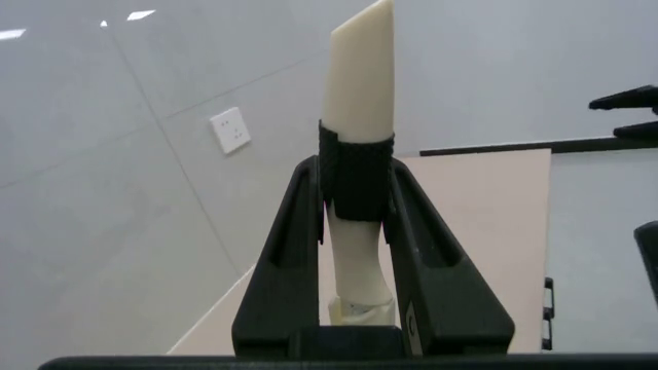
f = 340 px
* **the spot at pixel x=384, y=312 camera depth:** 4.7 inches
